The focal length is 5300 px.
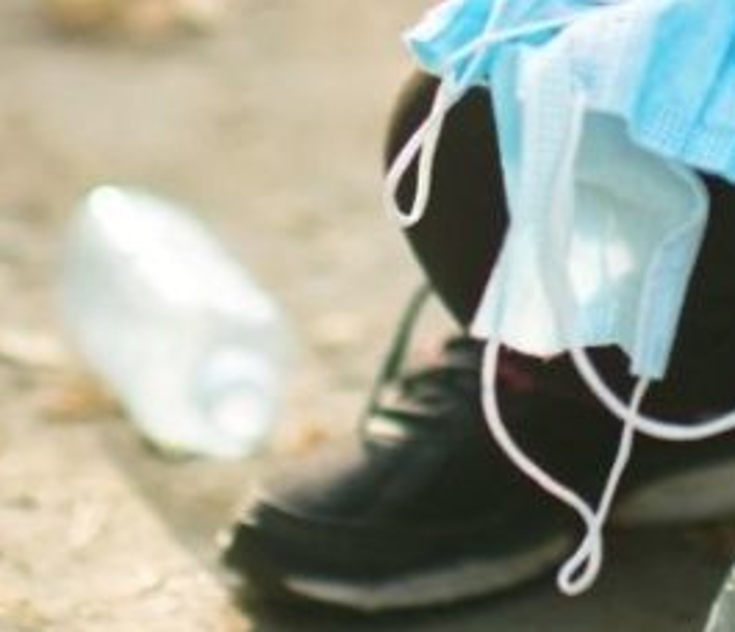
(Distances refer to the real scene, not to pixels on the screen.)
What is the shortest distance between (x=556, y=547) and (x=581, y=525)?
3 centimetres

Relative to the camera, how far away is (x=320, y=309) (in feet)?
15.8

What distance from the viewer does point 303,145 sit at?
5.72 meters

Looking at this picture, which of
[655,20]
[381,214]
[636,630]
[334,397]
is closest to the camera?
[655,20]

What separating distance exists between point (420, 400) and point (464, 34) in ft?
3.32

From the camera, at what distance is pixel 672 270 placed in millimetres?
2637

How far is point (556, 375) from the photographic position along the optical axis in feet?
10.6

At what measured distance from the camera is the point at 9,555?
3.79 metres

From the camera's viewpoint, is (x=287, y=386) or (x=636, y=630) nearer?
(x=636, y=630)

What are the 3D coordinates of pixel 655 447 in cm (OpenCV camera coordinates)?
(20, 9, 367)

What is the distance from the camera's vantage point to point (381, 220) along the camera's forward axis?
5.28 m

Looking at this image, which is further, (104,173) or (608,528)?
(104,173)

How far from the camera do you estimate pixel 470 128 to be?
124 inches

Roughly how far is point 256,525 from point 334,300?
1.35 meters

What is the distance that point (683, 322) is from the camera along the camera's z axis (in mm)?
3034

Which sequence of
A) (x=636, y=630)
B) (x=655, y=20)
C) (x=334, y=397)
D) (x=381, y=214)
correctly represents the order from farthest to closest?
(x=381, y=214), (x=334, y=397), (x=636, y=630), (x=655, y=20)

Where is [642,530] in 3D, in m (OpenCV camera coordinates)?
(0.20, 0.15, 3.82)

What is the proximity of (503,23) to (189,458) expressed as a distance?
5.11 feet

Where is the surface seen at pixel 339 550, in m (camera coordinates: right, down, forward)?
(-0.02, 0.16, 3.51)

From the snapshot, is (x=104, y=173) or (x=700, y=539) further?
(x=104, y=173)

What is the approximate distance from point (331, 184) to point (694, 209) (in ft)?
9.39

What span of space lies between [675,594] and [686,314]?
646 millimetres

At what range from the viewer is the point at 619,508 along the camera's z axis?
3.77 meters
